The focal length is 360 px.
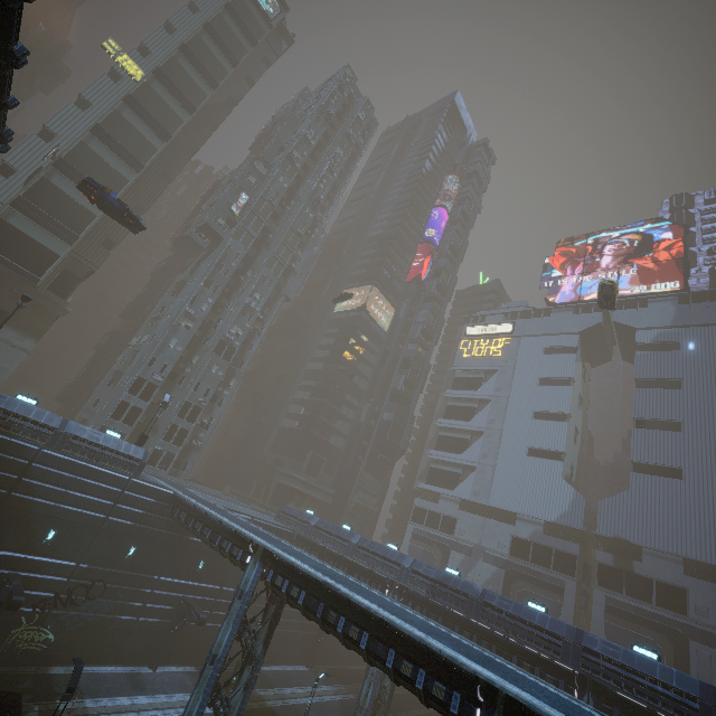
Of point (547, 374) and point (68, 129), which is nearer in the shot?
point (68, 129)

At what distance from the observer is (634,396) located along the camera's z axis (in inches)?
1937

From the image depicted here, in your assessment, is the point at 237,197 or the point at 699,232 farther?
the point at 699,232

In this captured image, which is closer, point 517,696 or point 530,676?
point 517,696

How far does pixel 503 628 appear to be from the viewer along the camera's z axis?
23.8m

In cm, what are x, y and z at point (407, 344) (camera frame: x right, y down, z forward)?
(1035, -291, 7444)

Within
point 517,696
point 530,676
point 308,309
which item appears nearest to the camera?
point 517,696

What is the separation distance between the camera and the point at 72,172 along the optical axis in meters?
38.1

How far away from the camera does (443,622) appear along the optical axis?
26.3m

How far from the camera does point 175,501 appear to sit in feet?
92.9

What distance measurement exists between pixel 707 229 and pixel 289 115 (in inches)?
3566

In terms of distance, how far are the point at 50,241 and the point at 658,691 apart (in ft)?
193

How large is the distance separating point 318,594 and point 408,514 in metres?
63.3

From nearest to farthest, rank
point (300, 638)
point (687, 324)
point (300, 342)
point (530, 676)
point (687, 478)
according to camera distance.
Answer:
point (530, 676)
point (300, 638)
point (687, 478)
point (687, 324)
point (300, 342)

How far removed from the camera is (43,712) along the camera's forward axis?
1980 centimetres

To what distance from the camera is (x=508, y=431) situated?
187 feet

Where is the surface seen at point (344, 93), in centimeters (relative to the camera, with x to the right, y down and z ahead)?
(-255, -4827, 6531)

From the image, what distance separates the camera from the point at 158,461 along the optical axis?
41.4m

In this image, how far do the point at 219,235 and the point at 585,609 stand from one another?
69.3 metres

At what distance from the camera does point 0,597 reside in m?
18.6

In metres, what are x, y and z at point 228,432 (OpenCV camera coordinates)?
(-24.54, 14.13, 68.00)

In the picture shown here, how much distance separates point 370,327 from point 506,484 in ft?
119

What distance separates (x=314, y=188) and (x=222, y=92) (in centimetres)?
1861
